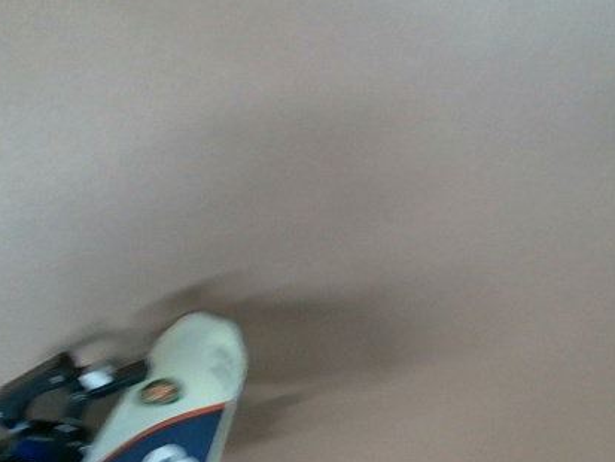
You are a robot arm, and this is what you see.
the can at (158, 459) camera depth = 12.2 in
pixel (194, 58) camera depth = 16.5 in
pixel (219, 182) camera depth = 17.5 in
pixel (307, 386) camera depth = 19.2 in
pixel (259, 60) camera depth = 16.3 in
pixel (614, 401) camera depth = 18.2 in
